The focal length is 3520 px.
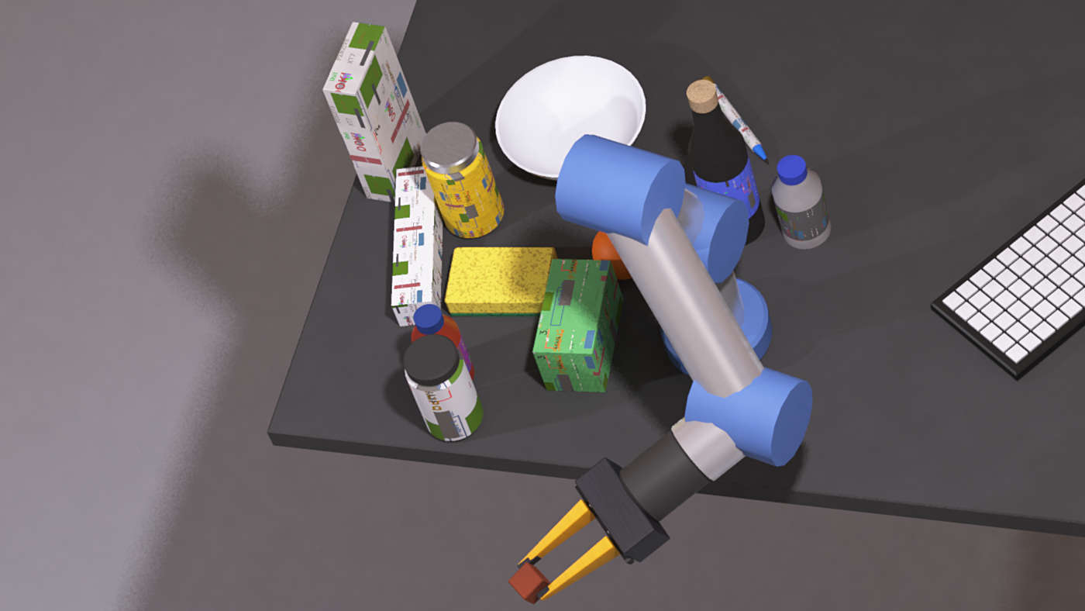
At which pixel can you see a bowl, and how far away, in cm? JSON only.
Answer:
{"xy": [567, 111], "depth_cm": 390.8}

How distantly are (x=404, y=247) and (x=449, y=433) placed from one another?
9.41 inches

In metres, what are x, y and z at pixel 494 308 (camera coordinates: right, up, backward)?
(-0.052, -0.003, -3.758)

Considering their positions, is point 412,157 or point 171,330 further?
point 171,330

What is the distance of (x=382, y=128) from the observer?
3.814 metres

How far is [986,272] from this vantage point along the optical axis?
365.7cm

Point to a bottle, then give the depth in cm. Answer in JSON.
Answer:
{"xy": [721, 155], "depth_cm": 364.0}

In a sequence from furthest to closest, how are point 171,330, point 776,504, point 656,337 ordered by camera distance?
1. point 171,330
2. point 776,504
3. point 656,337

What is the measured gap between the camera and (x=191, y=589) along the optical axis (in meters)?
4.807

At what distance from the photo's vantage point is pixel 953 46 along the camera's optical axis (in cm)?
385.5

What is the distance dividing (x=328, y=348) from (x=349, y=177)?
4.573 feet

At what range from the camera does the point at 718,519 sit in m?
4.697

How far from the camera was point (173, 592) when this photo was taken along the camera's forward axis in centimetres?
481.1

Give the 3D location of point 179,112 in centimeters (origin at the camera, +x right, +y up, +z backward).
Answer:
(-54.7, 29.0, -530.9)

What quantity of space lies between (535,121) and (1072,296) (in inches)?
25.60

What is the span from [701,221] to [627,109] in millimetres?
413

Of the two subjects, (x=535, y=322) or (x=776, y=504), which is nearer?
(x=535, y=322)

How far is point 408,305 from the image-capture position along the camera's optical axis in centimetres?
375.8

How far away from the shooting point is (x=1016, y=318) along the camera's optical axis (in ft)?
11.863
